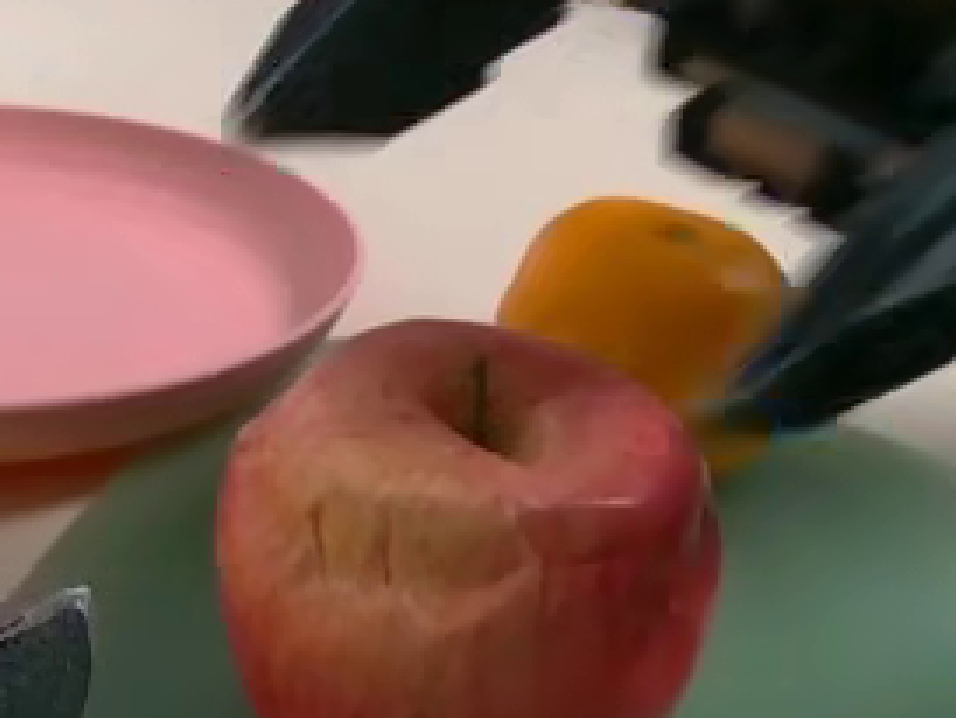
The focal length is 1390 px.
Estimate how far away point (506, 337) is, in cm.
21.5
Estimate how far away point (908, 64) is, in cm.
19.6
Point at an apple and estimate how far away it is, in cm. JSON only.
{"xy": [463, 562], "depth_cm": 18.2}
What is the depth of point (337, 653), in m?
0.19
